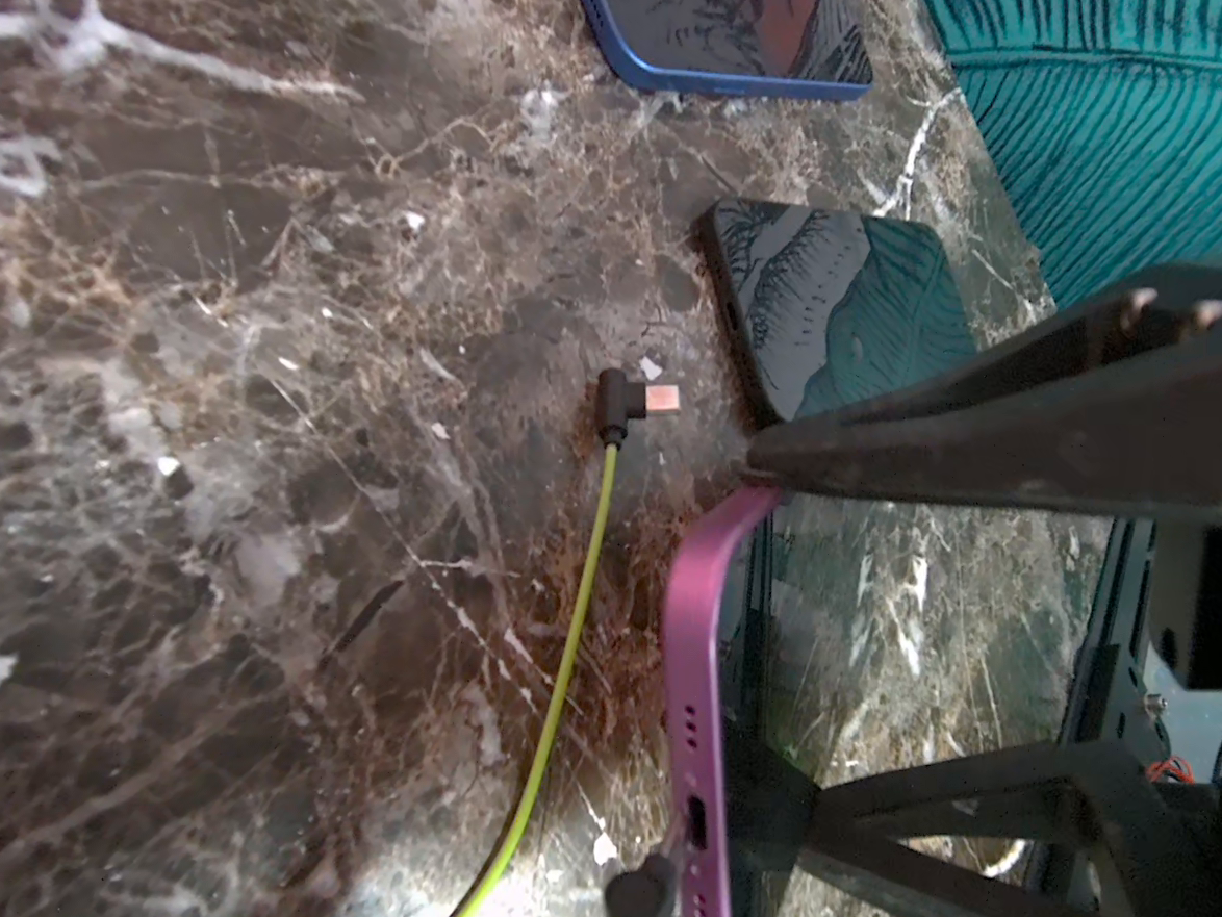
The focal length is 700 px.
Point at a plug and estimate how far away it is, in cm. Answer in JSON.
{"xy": [629, 398], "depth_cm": 17.3}
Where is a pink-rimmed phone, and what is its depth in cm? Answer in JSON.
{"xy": [691, 615], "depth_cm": 8.7}
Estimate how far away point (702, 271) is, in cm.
21.3
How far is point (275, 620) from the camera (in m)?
0.12
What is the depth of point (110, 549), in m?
0.11
